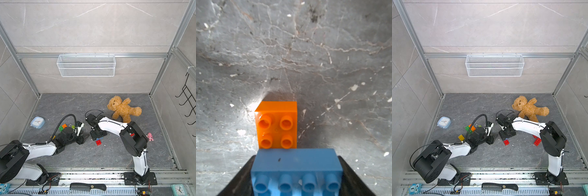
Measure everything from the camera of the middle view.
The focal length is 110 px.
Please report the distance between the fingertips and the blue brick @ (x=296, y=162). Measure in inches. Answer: 0.9
